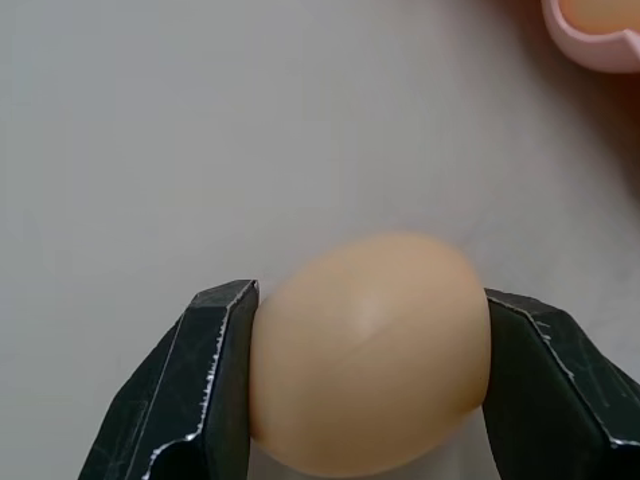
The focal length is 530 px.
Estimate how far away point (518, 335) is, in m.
0.08
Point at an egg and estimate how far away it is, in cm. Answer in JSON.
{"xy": [367, 351], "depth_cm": 7.6}
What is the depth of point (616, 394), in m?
0.06
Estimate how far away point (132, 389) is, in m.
0.07
